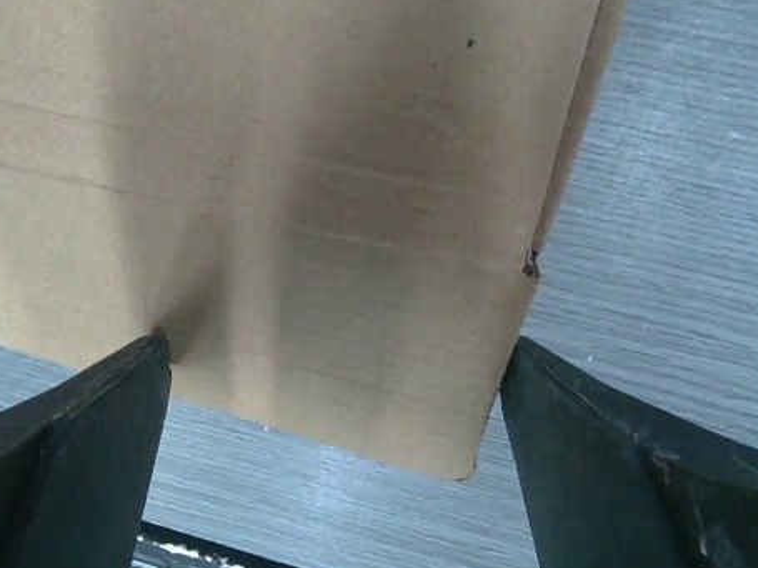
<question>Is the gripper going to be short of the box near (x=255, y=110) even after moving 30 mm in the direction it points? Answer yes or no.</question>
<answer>no</answer>
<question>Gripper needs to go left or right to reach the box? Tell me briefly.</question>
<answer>It's left for the box.</answer>
